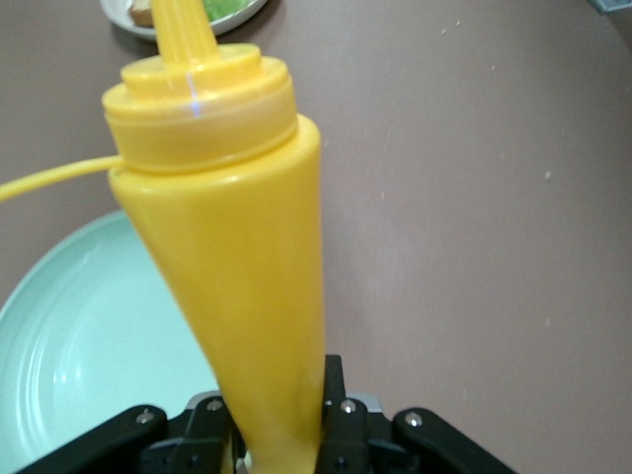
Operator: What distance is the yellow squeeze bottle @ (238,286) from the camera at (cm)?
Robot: 7.5
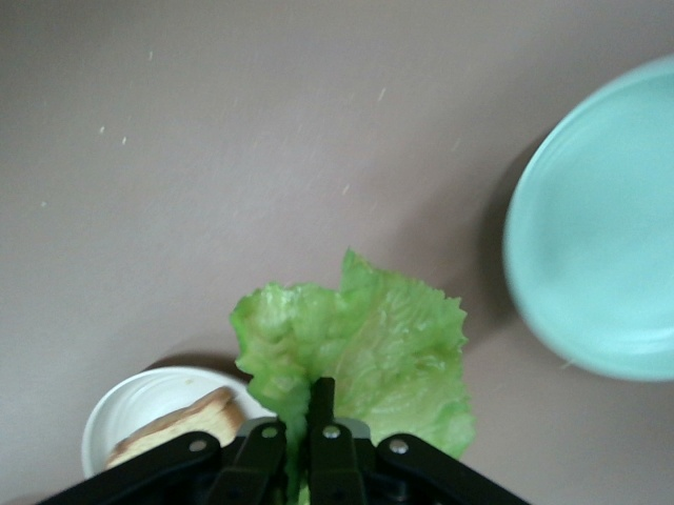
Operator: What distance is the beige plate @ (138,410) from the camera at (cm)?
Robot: 34.9
